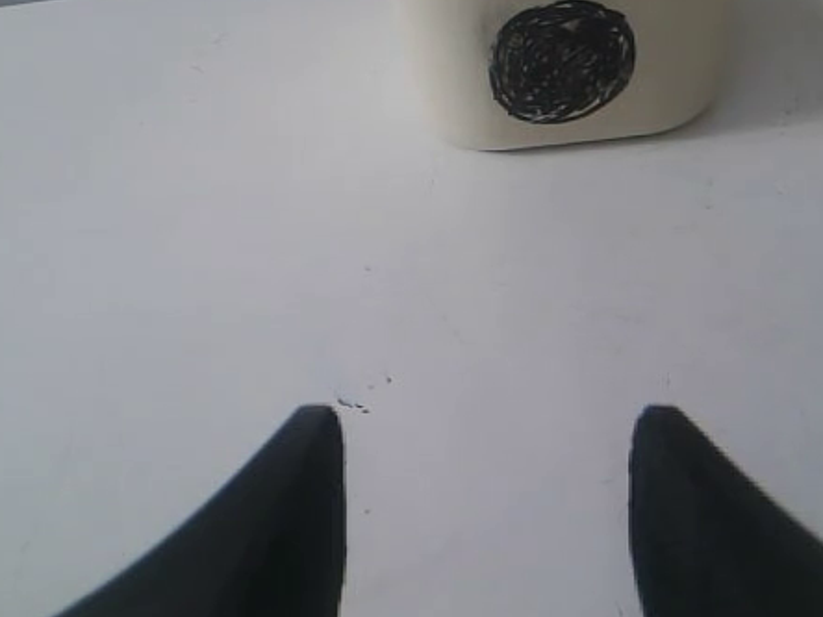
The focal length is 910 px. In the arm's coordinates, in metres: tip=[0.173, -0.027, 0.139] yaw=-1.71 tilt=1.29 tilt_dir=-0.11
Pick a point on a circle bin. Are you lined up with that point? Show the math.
Circle bin: pixel (562, 54)
Going straight down, the gripper lands: below the picture
Offset right in the picture ~ 0.029 m
Offset up in the picture ~ 0.295 m
Picture right, in the arm's axes = (cos(yaw), sin(yaw)) = (cos(-1.71), sin(-1.71)) = (-0.139, -0.990)
Picture up, in the arm's axes = (-sin(yaw), cos(yaw)) = (0.990, -0.139)
Move = offset right * picture right + offset up * picture up = 0.029 * (-0.139, -0.990) + 0.295 * (0.990, -0.139) = (0.288, -0.070) m
Target = tip + move = (0.173, -0.027) + (0.288, -0.070) = (0.461, -0.097) m
Length of the move = sqrt(0.288**2 + (-0.070)**2) = 0.296 m
Lined up (within 0.02 m)? 0.296 >= 0.02, so no
